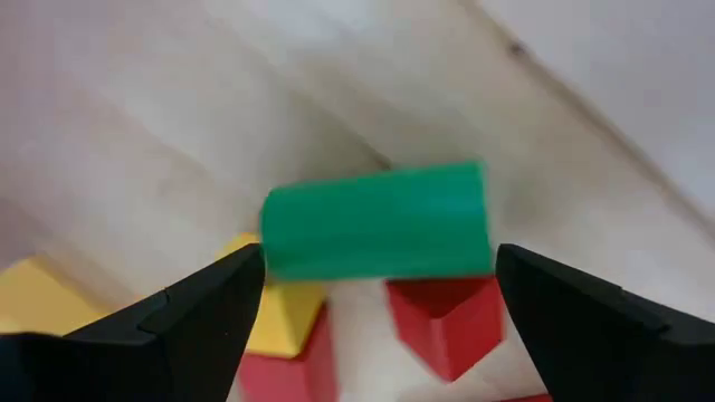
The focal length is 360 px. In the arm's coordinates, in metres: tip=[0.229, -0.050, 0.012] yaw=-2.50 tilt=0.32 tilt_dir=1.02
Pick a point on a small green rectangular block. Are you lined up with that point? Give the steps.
Small green rectangular block: at (375, 220)
Where the gripper would land: (389, 261)
Error right in the picture ≈ -0.003 m
Error up in the picture ≈ 0.017 m
Picture right, in the arm's axes = (cos(yaw), sin(yaw)) = (cos(-2.50), sin(-2.50)) = (-0.801, -0.598)
Picture up, in the arm's axes = (-sin(yaw), cos(yaw)) = (0.598, -0.801)
Move = error right × picture right + error up × picture up = -0.003 × (-0.801, -0.598) + 0.017 × (0.598, -0.801) = (0.013, -0.012) m
New position = tip + move = (0.229, -0.050) + (0.013, -0.012) = (0.242, -0.062) m
Distance to move = √(0.013² + (-0.012)²) = 0.018 m
Lined up (within 0.02 m)? 0.018 < 0.02, so yes
